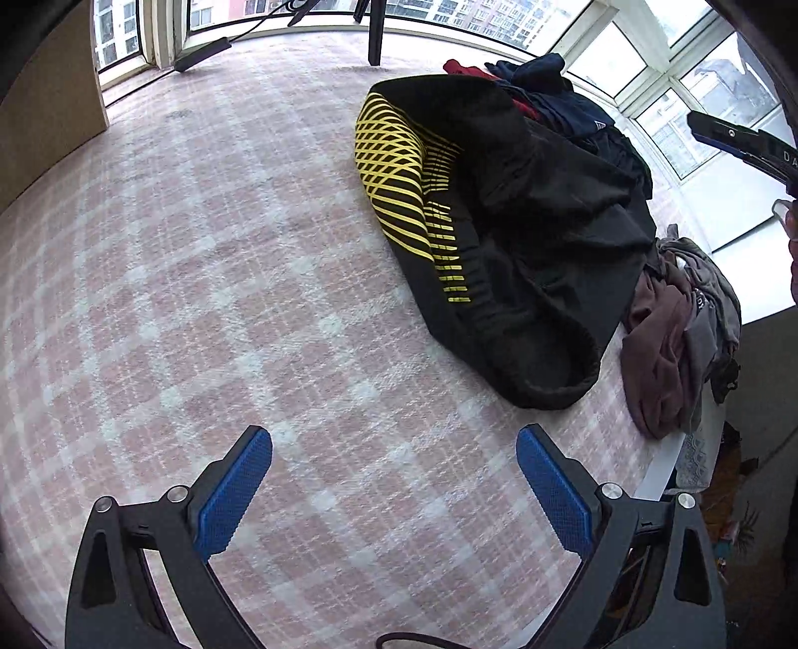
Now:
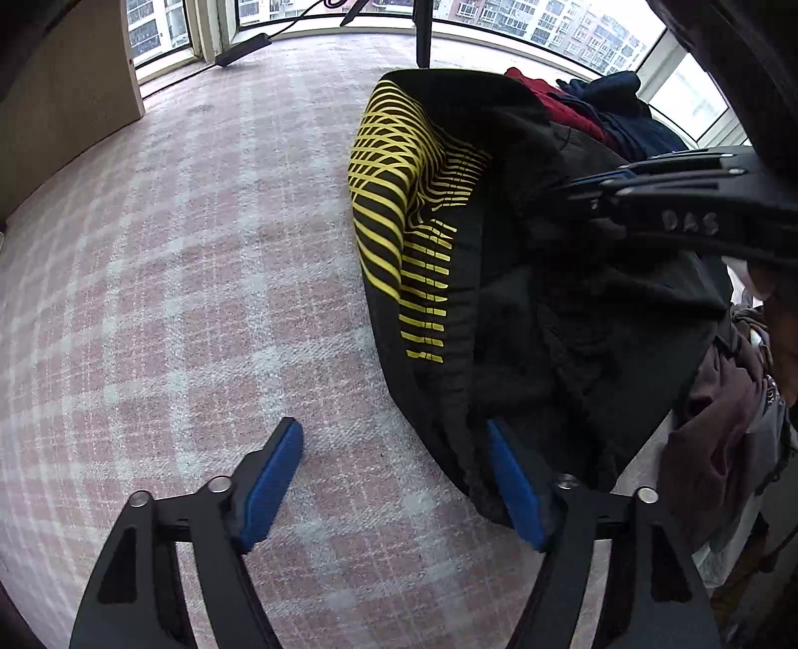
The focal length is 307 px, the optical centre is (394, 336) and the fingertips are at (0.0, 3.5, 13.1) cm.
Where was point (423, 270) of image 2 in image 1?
[434, 239]
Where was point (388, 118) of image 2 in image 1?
[390, 126]
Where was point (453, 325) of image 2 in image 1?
[468, 274]
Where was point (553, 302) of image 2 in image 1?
[521, 255]
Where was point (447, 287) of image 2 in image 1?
[457, 248]
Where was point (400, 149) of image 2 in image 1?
[408, 151]
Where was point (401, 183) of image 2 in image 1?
[416, 178]
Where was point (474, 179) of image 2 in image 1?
[449, 169]
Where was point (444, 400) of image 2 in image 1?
[479, 326]
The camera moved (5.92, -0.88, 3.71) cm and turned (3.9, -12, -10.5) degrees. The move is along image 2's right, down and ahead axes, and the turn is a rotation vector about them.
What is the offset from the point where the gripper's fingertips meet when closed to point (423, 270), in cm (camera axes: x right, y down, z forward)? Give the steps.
In image 1: (434, 239)
Lens distortion: small
Corrected for the turn = (434, 239) rotated by (-3.9, 12, 10.5) degrees = (517, 272)
Shift in x = 517 - 423 = 94 px
Pixels from centre = 517 - 394 = 123 px
Depth = (focal length · move right - pixels from centre · move ahead) / shift = (307 · 5.92 - 123 · 3.71) / 94 = (1817.44 - 456.33) / 94 = 1361.11 / 94 = 14.5 cm
Right of the camera = (x - centre x) · depth / focal length = (423 - 394) · 14.5 / 307 = 1.4 cm
Down from the camera = (y - centre y) · depth / focal length = (270 - 336) · 14.5 / 307 = -3.1 cm
Offset = (right, down, depth) - fingertips = (1.4, -3.1, 14.5) - (0.0, 3.5, 13.1) = (1.4, -6.6, 1.4) cm
Between the fingers? no
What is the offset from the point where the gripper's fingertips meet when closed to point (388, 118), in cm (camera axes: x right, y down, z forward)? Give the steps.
In image 1: (390, 126)
Lens distortion: too large to triangulate
Depth ≈ 13.7 cm
Right of the camera ≈ -0.3 cm
Down from the camera ≈ -12.0 cm
Offset = (right, down, depth) - fingertips = (-0.3, -12.0, 13.7) - (0.0, 3.5, 13.1) = (-0.3, -15.5, 0.6) cm
Between the fingers? no
